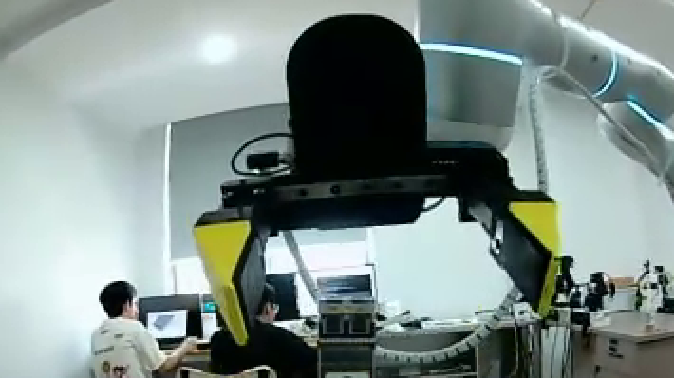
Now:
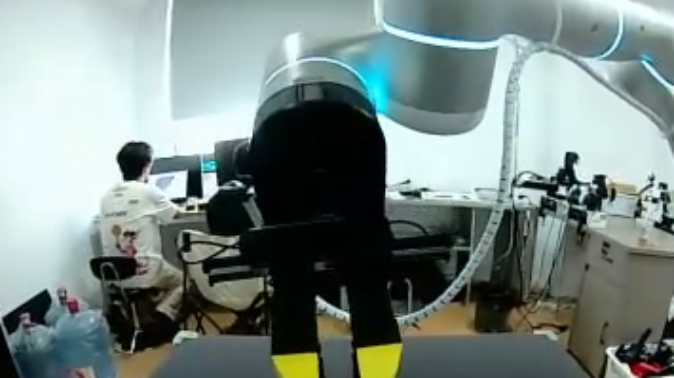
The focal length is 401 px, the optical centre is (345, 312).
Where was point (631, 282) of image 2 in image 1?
[643, 371]
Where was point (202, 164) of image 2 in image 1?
[201, 304]
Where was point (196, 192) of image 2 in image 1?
[196, 332]
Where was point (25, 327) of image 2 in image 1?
out of view
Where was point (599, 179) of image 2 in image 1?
[596, 277]
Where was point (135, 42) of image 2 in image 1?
[132, 176]
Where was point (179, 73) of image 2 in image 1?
[177, 210]
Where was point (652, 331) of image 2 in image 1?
out of view
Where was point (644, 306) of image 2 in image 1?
out of view
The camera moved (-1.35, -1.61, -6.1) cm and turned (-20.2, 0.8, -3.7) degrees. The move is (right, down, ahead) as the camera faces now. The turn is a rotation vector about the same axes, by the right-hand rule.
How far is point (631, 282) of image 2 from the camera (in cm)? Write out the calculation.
Same point in image 1: (643, 371)
Lens distortion: too large to triangulate
Depth ~ 154.6 cm
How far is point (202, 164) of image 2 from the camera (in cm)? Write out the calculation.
Same point in image 1: (201, 304)
Lens distortion: too large to triangulate
Depth ~ 278.0 cm
